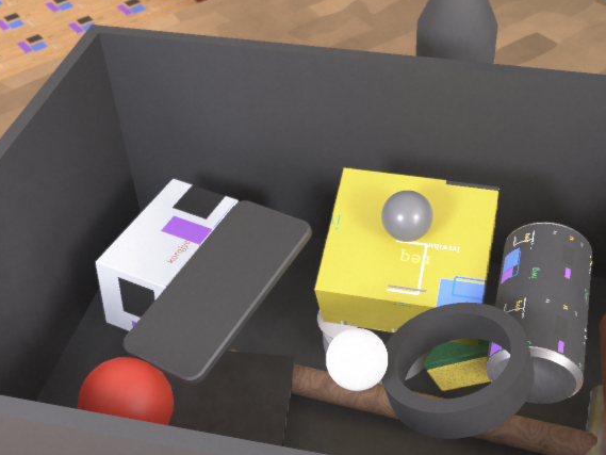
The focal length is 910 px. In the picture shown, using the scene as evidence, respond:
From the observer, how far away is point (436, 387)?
775 mm

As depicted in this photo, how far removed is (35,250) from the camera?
753mm

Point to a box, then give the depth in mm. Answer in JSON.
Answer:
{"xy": [394, 269], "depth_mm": 697}

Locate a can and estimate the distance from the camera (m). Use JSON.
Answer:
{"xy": [546, 306], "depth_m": 0.626}

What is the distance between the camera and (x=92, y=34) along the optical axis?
0.806 meters

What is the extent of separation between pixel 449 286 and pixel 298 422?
0.179m

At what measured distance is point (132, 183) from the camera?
0.925 m

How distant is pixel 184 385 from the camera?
2.487 feet

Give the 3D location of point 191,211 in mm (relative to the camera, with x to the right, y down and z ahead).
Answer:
(-98, -14, 808)

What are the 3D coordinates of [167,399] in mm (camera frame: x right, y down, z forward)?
(-95, 120, 645)

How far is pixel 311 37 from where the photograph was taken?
1199mm

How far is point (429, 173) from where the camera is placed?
82.3 cm

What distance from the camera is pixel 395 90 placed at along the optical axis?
0.771 m

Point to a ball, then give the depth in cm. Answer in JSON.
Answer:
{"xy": [407, 215], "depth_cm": 67.6}
